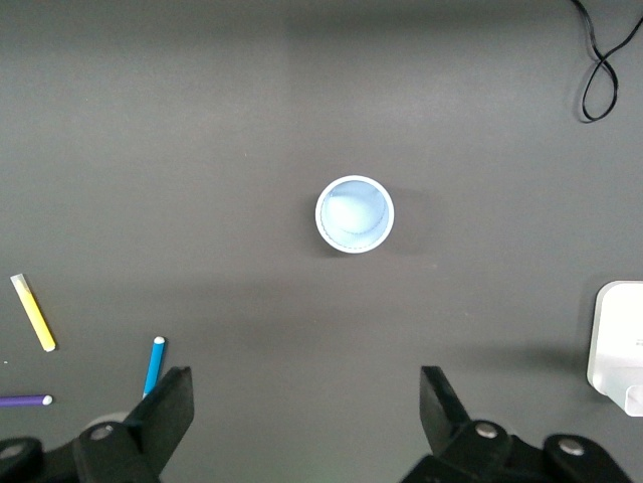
**Question:** What distance separates the blue marker at (x=154, y=365) from the camera?
**Answer:** Along the camera's viewing axis, the blue marker at (x=154, y=365) is 62 centimetres out.

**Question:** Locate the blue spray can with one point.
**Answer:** I can't tell, because I don't see any blue spray can.

**Question:** Give a pixel on the blue cup, and its distance along the optical axis in cm.
**Answer:** (x=354, y=213), 54 centimetres

